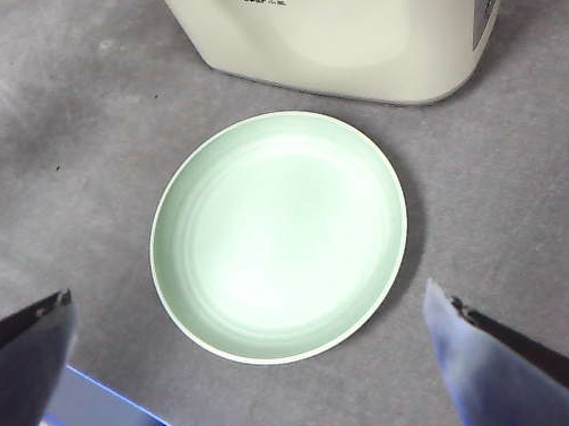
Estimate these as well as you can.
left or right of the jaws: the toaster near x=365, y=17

right

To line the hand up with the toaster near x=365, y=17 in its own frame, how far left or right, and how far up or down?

right 69 mm / up 66 mm

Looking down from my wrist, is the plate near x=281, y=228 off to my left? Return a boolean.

false

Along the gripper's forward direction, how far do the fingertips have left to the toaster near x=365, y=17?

about 223 mm

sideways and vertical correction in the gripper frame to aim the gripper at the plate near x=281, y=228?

right 21 mm / down 91 mm

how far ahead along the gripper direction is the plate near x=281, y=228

about 254 mm

